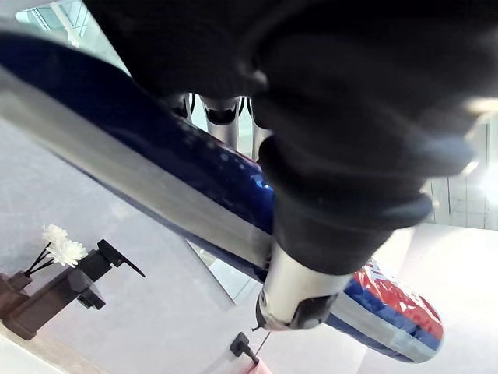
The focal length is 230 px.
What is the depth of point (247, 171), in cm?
9.3
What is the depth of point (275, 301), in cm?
9.8
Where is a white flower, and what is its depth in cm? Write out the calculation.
Pixel: (68, 252)
Endpoints: (64, 264), (68, 240)
Apparent size = sqrt((68 - 64)^2 + (264 - 240)^2) = 24 px
True size ≈ 3.9 cm
Distance from the camera = focal length * true size / apparent size = 230 * 3.9 / 24 = 37.4 cm
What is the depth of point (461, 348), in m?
0.906
